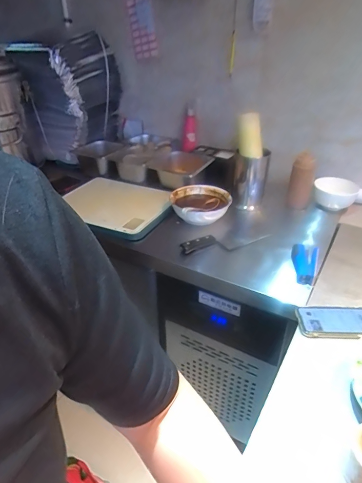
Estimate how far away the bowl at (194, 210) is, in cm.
103.1
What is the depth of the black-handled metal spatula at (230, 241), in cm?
92.2
